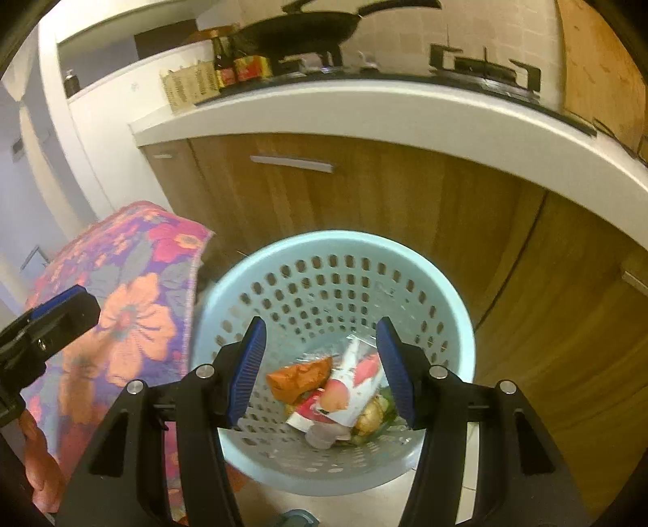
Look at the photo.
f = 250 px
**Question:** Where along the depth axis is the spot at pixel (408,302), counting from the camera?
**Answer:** 28.4 cm.

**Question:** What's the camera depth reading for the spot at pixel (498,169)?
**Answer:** 16.8 cm.

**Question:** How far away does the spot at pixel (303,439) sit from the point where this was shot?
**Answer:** 31.0 cm.

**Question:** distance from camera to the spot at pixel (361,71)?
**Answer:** 26.0 cm.

